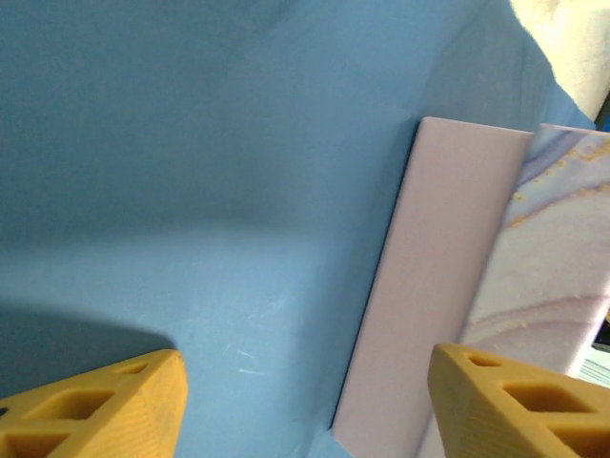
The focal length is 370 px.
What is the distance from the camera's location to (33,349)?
0.070m

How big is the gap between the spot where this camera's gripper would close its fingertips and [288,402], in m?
0.057

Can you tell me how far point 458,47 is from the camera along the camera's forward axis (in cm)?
14.1

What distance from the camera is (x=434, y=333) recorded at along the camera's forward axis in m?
0.129

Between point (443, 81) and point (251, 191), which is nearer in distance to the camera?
point (251, 191)

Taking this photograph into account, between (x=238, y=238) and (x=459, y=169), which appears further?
(x=459, y=169)

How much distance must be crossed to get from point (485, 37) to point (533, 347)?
0.406 feet

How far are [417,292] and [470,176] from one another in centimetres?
4.4

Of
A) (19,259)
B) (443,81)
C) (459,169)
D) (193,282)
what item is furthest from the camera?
(443,81)

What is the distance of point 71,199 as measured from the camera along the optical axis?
0.066 m

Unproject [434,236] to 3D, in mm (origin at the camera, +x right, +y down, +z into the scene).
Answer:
(46, 3, 129)

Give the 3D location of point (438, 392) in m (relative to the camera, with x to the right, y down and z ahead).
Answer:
(0.033, 0.040, 0.089)

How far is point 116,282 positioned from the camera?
7.7 centimetres

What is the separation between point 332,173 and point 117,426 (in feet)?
0.271

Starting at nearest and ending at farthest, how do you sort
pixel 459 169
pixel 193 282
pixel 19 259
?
pixel 19 259, pixel 193 282, pixel 459 169

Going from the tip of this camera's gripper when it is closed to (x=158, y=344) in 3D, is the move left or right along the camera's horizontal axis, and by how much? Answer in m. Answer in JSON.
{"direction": "left", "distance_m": 0.036}

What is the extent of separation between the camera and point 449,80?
14.4 centimetres

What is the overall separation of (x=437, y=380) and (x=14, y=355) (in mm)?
90

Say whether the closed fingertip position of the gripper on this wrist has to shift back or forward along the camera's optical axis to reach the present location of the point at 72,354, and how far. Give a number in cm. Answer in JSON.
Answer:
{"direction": "back", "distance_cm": 1.8}

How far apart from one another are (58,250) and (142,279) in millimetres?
18

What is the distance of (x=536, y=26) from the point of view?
7.34 inches

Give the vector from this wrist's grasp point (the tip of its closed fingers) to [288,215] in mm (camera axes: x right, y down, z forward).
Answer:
(-4, -38, 13)

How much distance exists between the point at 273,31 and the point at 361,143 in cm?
4.7

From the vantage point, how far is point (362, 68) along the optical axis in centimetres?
10.8

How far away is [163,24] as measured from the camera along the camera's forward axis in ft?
0.221

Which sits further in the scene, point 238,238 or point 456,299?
point 456,299

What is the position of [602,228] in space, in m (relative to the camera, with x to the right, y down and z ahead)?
(0.078, 0.000, 0.094)
